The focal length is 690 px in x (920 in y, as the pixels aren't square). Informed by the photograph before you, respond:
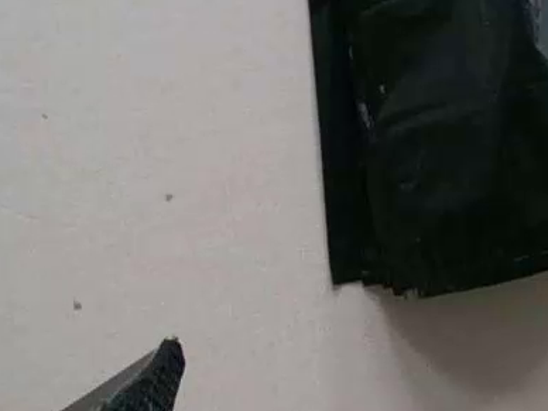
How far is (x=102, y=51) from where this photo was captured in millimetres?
456

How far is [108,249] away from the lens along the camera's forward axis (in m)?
0.46

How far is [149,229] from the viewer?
46.5 centimetres

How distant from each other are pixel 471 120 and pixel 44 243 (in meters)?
0.27

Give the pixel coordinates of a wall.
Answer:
(253, 93)

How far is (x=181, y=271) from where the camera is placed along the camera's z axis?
47.0cm

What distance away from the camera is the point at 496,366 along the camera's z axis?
0.54 meters

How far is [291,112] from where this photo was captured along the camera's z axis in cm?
48.5

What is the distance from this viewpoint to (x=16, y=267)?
1.471ft

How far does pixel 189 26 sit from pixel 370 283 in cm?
17.9

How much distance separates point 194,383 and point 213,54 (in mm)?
163

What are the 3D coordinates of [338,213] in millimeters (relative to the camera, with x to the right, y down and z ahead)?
(47, 5, 493)

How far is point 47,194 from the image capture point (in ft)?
1.48

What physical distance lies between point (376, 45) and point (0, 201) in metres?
0.24

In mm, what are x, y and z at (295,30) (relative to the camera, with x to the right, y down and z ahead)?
(17, -88, 485)
